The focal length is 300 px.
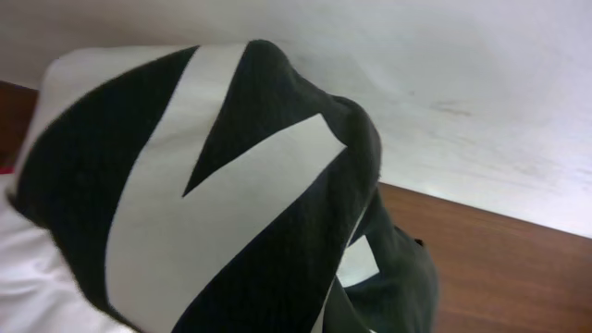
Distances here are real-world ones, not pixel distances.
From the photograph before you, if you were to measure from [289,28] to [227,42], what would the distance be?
54 millimetres

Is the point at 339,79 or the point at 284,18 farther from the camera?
the point at 339,79

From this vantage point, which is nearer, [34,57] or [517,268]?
[34,57]

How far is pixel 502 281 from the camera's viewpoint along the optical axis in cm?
41.2

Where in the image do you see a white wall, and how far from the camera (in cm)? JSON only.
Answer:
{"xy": [462, 82], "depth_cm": 23.5}

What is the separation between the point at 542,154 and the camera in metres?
0.302

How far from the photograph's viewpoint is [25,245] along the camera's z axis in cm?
20.3

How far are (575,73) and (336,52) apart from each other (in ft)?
0.556

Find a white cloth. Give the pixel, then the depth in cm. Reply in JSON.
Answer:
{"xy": [29, 287], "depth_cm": 20.2}

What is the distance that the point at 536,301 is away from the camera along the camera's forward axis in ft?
1.355

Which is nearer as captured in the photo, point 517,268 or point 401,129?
point 401,129

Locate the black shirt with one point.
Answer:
[231, 203]

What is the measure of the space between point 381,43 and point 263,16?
0.087 m

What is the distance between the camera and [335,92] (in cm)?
27.0

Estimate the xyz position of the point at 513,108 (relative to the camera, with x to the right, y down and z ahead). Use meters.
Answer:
(0.183, -0.049, 0.250)

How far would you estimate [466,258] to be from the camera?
0.411 m

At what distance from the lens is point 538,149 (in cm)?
29.5

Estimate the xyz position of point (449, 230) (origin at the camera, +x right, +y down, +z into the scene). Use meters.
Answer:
(0.214, 0.089, 0.420)

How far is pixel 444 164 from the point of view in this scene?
0.350m

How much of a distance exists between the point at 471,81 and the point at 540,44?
0.153 feet
